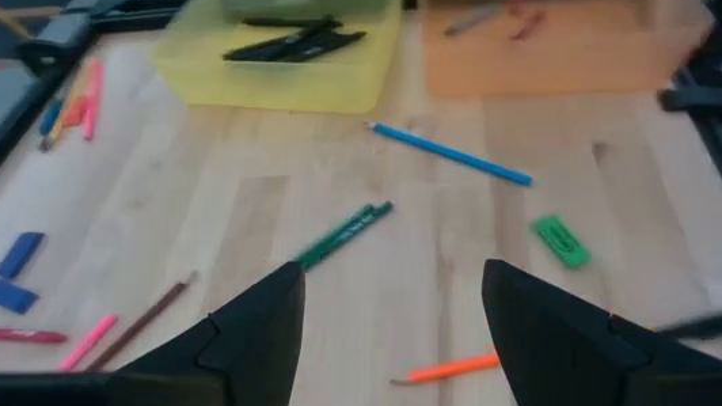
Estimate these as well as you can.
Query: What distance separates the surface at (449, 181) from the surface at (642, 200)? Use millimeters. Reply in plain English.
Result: Looks like 157 mm.
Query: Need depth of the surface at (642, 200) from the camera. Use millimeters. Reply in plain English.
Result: Close to 360 mm.
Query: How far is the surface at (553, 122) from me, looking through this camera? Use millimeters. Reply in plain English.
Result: Depth: 425 mm.
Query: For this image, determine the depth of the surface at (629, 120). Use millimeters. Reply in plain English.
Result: It's about 416 mm away.
